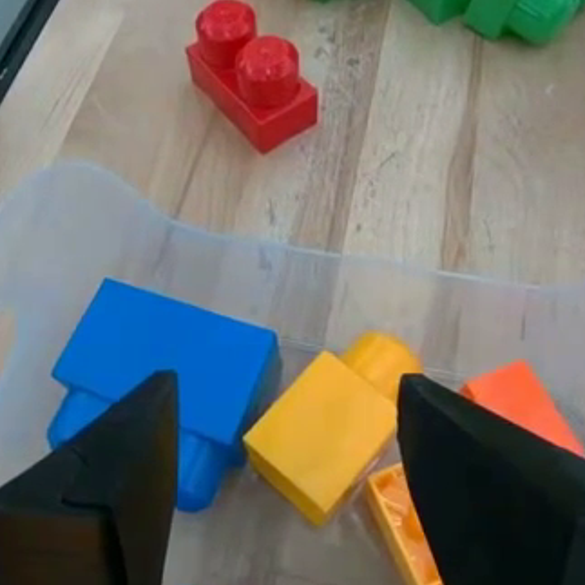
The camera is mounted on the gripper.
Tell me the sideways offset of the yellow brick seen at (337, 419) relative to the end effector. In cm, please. From here, 1.8 cm to the right.
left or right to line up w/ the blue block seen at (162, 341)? Left, I think.
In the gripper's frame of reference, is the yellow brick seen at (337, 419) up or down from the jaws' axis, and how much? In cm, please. Shift 3.7 cm down.
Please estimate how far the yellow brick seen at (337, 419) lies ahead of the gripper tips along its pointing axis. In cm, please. About 5.0 cm.
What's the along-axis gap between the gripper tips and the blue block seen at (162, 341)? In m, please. 0.072 m along the approach axis.
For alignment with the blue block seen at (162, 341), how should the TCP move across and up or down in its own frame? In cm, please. It's 3.5 cm to the left and 2.2 cm down.
